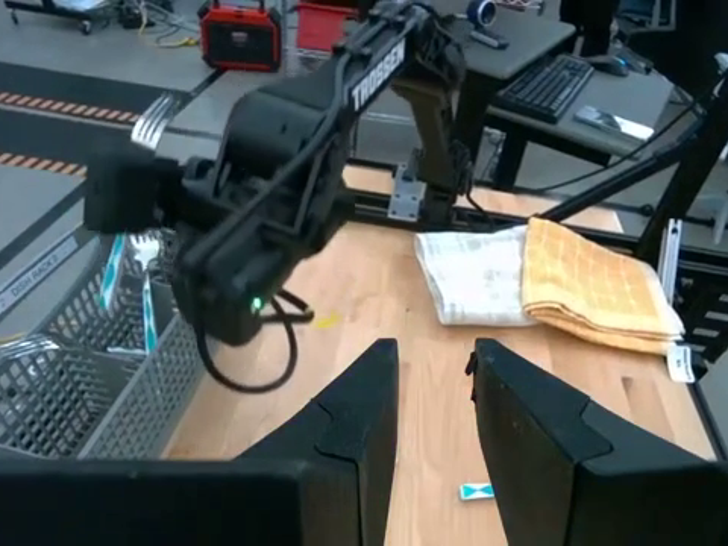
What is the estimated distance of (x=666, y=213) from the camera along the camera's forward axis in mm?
755

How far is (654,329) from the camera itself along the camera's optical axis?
2.220ft

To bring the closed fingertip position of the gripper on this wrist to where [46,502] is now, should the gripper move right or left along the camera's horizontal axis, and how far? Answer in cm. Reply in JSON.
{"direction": "left", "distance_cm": 4.0}

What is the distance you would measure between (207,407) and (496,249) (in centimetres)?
46.7

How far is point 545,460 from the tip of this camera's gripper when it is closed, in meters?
0.044

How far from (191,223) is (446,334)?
1.279ft

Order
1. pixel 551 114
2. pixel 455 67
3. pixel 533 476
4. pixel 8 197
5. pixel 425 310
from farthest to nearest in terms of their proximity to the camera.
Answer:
pixel 8 197 > pixel 551 114 > pixel 425 310 > pixel 455 67 > pixel 533 476

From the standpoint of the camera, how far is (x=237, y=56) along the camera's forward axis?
3.526 m

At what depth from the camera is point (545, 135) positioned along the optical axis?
3.683 ft

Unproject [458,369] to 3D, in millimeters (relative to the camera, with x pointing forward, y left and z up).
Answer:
(624, -122, -124)

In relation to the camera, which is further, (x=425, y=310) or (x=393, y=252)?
(x=393, y=252)

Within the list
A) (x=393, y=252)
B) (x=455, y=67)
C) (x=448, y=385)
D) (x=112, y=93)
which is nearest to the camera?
(x=455, y=67)

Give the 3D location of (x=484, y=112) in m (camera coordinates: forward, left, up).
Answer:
(1.152, -0.287, 0.379)

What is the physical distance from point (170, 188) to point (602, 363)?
1.885 ft

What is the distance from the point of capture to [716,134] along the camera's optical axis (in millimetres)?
662

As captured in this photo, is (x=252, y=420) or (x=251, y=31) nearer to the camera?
(x=252, y=420)

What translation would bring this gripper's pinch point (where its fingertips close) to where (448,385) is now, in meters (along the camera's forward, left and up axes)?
(0.495, -0.088, -0.120)

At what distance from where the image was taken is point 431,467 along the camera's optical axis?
51.9cm

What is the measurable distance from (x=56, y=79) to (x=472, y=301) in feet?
10.848

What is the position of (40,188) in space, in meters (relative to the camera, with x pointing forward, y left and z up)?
(2.217, 1.404, 0.366)

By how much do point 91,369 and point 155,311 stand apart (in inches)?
3.20

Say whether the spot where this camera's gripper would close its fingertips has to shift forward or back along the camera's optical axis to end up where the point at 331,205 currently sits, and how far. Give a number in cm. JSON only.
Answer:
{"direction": "forward", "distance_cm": 23.2}

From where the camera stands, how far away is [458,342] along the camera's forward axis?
65.8 cm

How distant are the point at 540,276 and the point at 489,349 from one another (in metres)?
0.650

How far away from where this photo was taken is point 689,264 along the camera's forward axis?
81.6 cm

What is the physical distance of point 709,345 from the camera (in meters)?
0.881

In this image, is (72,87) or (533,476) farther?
(72,87)
